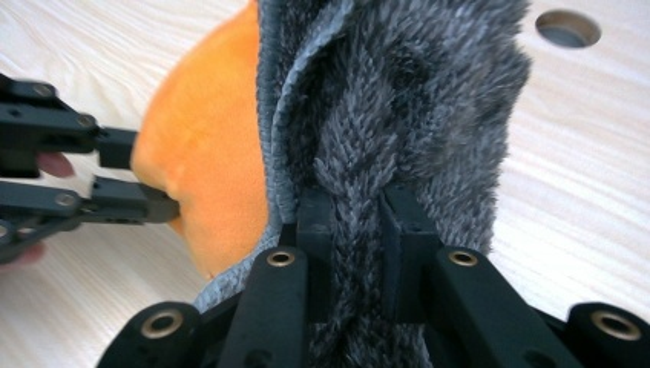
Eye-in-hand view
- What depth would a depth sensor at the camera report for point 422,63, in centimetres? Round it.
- 9 centimeters.
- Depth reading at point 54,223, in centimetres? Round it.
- Its depth is about 13 centimeters.
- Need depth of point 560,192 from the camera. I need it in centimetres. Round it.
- The depth is 21 centimeters.
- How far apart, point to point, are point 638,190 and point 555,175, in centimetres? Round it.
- approx 5 centimeters
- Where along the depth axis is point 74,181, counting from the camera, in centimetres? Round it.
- That's 24 centimeters.
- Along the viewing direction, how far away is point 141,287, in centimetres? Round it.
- Around 20 centimeters.
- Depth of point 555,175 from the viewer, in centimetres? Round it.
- It's about 21 centimeters away.
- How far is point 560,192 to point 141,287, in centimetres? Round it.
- Around 26 centimeters.
